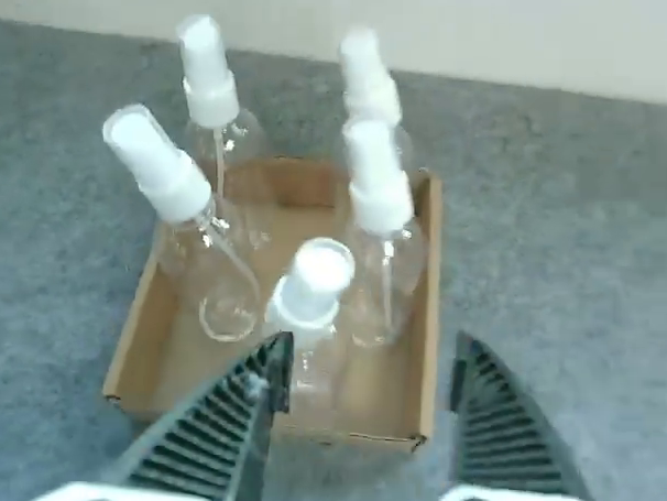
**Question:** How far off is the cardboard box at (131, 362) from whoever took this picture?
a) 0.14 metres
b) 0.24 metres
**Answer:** b)

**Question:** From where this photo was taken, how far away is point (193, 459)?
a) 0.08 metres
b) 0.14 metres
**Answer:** a)

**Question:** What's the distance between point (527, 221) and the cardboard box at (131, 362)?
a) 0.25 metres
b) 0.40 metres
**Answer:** a)

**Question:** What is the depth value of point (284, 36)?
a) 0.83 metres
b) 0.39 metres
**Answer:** b)

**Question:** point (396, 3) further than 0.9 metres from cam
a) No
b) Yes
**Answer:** a)

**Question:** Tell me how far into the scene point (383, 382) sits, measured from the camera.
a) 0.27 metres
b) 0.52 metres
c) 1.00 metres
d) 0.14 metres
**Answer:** a)

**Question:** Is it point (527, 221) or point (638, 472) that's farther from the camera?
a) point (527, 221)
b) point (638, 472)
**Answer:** a)

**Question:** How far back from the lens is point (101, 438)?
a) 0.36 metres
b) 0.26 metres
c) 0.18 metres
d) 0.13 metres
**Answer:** b)

